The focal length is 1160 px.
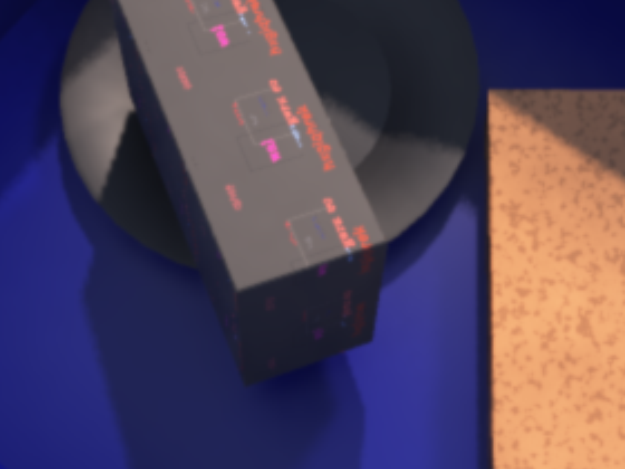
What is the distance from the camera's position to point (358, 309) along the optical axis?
19.92 inches

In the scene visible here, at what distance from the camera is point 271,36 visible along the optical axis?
1.667ft

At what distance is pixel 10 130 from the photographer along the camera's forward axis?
24.63 inches

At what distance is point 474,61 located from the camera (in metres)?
0.60

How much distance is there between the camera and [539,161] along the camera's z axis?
0.55 metres
